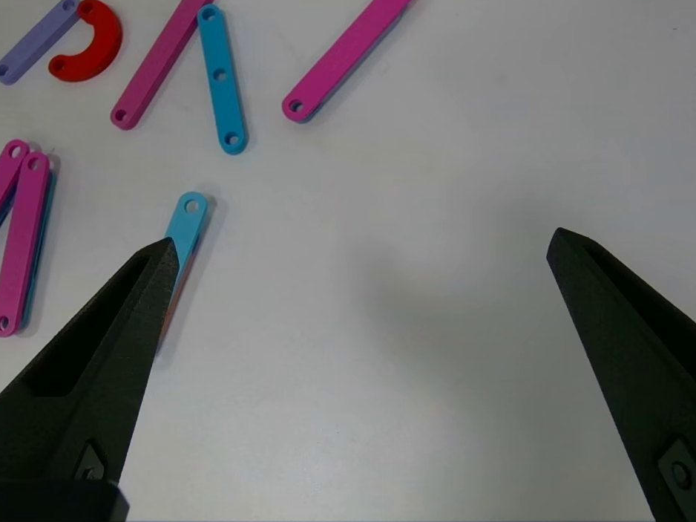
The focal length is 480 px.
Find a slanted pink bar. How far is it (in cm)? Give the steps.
Position in the image: (34, 174)
Endpoints: (3, 336), (40, 152)
Size in the image = sqrt((40 - 3)**2 + (336 - 152)**2) = 188 px
True size ~ 12.9 cm
Distance = focal length * true size / size in the image = 480 * 12.9 / 188 = 32.9 cm
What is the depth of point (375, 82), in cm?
32.5
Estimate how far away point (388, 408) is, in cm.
27.9
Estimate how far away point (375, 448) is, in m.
0.28
